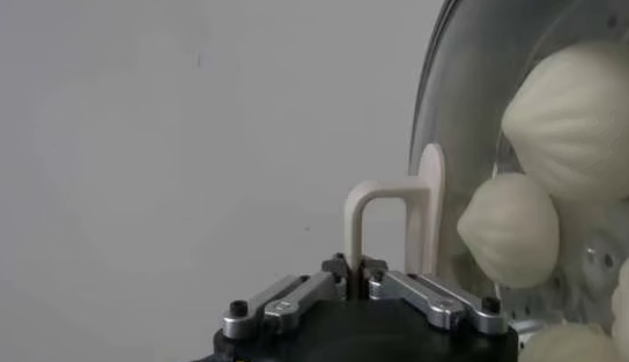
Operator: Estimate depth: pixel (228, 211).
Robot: Approximately 54.6 cm.
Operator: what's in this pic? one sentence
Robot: A black and silver gripper is at a white handle on the side of a rounded, see-through or shiny container holding pale, bun-like objects, with a plain light grey surface to the left.
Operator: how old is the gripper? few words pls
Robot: Can't tell from the photo.
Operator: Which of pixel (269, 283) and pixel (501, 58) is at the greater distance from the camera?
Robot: My answer is pixel (269, 283).
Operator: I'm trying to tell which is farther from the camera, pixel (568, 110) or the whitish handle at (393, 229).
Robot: The whitish handle at (393, 229) is deeper.
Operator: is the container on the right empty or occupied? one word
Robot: Occupied
